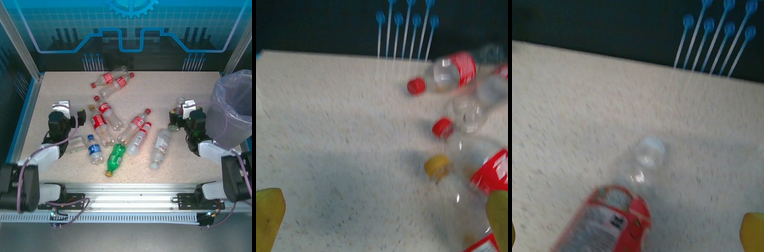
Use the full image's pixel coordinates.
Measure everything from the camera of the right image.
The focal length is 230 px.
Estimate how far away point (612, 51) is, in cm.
44.5
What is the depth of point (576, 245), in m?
0.152
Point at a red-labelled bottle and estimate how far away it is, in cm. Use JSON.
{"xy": [602, 240], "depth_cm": 15.5}
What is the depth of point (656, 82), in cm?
40.5
